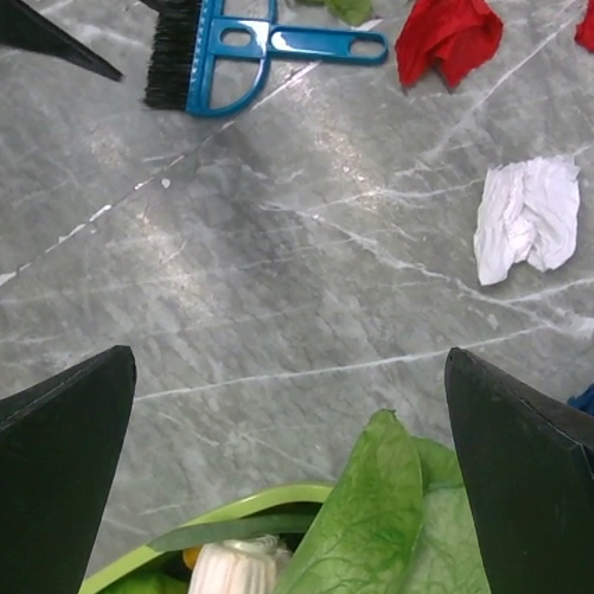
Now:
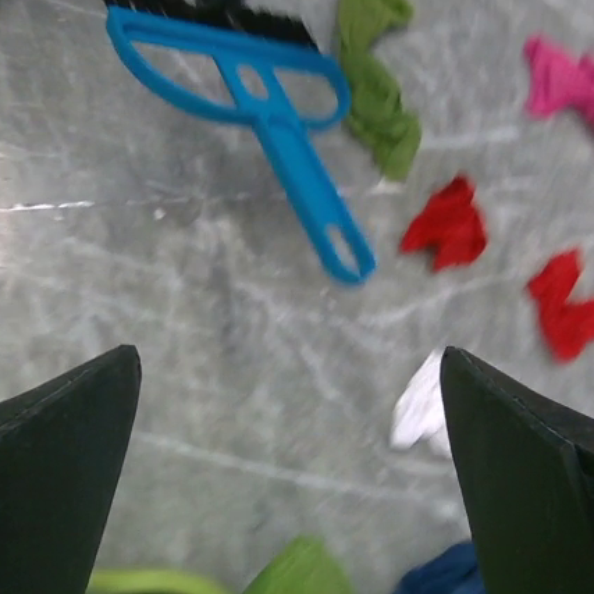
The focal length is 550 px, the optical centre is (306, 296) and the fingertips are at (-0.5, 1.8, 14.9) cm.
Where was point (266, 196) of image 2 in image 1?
[248, 114]
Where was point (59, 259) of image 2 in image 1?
[110, 264]
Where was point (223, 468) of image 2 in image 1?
[328, 379]
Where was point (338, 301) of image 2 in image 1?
[365, 171]
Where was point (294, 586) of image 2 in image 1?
[369, 459]
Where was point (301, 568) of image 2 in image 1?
[374, 443]
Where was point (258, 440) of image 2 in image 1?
[349, 339]
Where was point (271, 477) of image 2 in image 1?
[378, 367]
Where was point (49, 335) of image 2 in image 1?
[133, 329]
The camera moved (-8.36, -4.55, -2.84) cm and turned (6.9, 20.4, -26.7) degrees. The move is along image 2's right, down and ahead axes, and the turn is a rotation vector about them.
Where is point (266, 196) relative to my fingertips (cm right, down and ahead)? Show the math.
Match in image 1: (248, 114)
Lens distortion: small
Without the rotation = (248, 114) rotated by (-6.9, -20.4, 26.7) degrees = (128, 119)
Parallax in x = 128 - 266 = -138 px
Pixels from centre = 128 - 306 = -178 px
Depth = (focal length · move right - pixels from centre · move ahead) / parallax = (550 · (-8.36) - (-178) · (-2.84)) / (-138) = (-4598 - 505.52) / (-138) = -5103.52 / (-138) = 37.0 cm
Right of the camera = (x - centre x) · depth / focal length = (266 - 306) · 37.0 / 550 = -2.7 cm
Down from the camera = (y - centre y) · depth / focal length = (196 - 296) · 37.0 / 550 = -6.7 cm
From the fingertips = (right, down, depth) - fingertips = (-2.7, -6.7, 37.0) - (-0.5, 1.8, 14.9) = (-2.2, -8.5, 22.1) cm
If I closed now, would that point be between the fingertips? no
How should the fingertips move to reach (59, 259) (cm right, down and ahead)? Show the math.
Match in image 1: (110, 264)
Lens distortion: small
Without the rotation = (110, 264) rotated by (-6.9, -20.4, 26.7) degrees = (-113, 175)
Parallax in x = -113 - 59 = -172 px
Pixels from centre = -113 - 306 = -419 px
Depth = (focal length · move right - pixels from centre · move ahead) / parallax = (550 · (-8.36) - (-419) · (-2.84)) / (-172) = (-4598 - 1189.96) / (-172) = -5787.96 / (-172) = 33.7 cm
Right of the camera ≈ -15.3 cm
Down from the camera ≈ -2.3 cm
From the fingertips = (right, down, depth) - fingertips = (-15.3, -2.3, 33.7) - (-0.5, 1.8, 14.9) = (-14.8, -4.1, 18.8) cm
If I closed now, would that point be between the fingertips? no
